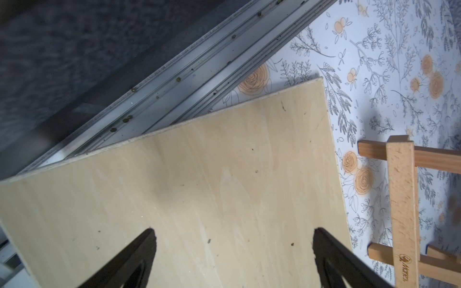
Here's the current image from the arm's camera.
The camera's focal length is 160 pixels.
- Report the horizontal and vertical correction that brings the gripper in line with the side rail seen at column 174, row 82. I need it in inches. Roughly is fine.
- left 3 inches, up 2 inches
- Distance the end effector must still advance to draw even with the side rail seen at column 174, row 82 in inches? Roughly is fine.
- approximately 5 inches
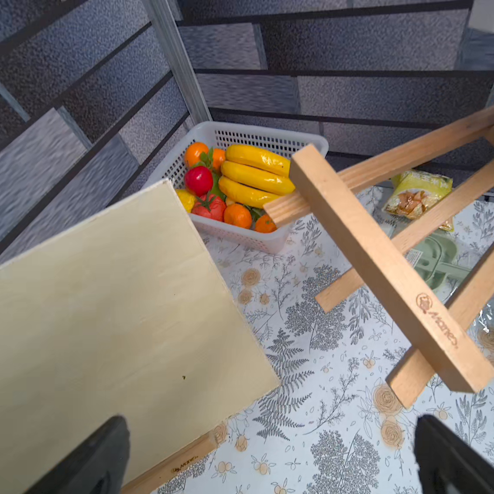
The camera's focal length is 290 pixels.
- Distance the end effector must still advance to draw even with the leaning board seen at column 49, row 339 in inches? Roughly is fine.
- approximately 6 inches
